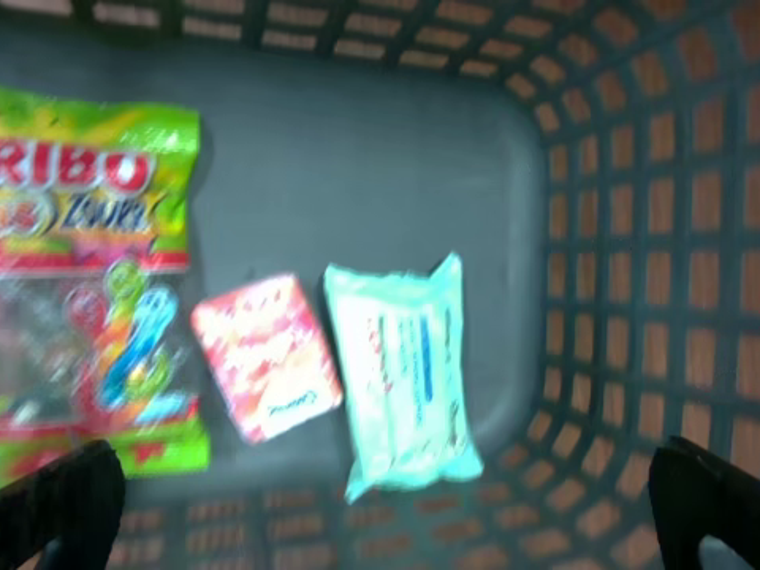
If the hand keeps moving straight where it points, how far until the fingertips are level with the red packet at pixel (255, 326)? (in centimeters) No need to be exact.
15 cm

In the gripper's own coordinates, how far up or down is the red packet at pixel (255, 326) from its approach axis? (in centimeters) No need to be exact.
6 cm down

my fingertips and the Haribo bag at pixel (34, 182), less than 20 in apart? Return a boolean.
True

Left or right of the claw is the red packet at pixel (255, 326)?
Left

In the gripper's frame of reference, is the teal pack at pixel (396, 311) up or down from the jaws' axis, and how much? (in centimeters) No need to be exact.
6 cm down

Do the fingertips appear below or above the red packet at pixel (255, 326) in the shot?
Below

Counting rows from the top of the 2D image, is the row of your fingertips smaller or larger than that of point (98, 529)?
Smaller

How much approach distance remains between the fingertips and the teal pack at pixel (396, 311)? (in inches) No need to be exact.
7 in

